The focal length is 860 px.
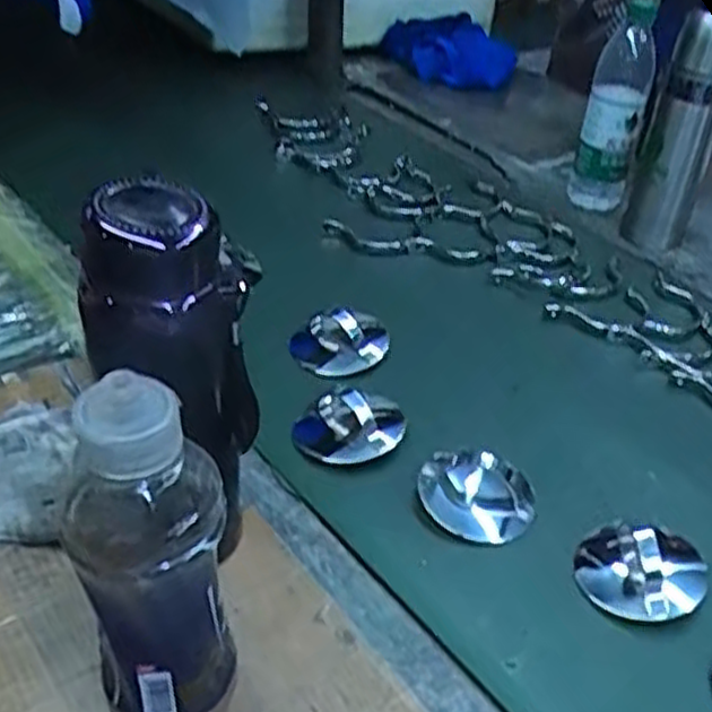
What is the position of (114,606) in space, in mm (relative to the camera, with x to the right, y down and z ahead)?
(-107, 111, 381)

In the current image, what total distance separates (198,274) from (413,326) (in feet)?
1.235

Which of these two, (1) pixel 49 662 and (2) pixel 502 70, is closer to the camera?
(1) pixel 49 662

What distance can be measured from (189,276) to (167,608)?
16.0cm

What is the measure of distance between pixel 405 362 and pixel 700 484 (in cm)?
26.0

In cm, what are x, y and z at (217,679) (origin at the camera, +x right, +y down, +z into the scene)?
(-7.2, 16.8, 44.2)

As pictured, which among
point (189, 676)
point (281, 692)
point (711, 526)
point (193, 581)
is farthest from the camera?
point (711, 526)

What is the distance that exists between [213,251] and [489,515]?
288 millimetres

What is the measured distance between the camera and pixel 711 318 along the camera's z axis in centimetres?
82.3

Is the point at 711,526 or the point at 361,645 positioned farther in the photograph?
the point at 711,526

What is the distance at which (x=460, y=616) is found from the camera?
0.542 m

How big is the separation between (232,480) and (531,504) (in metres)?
0.213

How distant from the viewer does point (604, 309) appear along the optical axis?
0.817 meters

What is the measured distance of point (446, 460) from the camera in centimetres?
61.2

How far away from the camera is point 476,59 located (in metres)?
1.356

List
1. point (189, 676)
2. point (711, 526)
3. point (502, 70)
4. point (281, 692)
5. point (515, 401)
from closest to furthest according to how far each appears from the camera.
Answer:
1. point (189, 676)
2. point (281, 692)
3. point (711, 526)
4. point (515, 401)
5. point (502, 70)

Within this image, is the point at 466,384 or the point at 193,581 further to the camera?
the point at 466,384

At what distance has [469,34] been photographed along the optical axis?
4.476 feet

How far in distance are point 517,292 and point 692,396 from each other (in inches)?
7.93

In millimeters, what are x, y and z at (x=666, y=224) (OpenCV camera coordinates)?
(343, -145, 938)

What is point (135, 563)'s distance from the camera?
1.178 ft

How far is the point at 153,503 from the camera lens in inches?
13.74

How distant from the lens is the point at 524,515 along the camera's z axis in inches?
23.34
